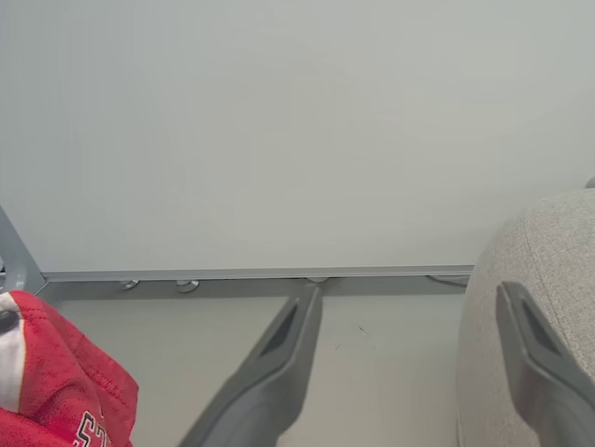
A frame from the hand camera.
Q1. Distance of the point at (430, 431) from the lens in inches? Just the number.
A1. 21.0

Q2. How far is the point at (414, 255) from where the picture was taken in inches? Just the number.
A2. 28.0

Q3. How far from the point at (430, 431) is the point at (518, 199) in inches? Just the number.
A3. 14.6

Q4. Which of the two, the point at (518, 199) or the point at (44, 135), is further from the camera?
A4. point at (44, 135)

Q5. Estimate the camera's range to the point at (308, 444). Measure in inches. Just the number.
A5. 21.9

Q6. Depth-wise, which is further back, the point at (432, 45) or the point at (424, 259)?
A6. point at (424, 259)

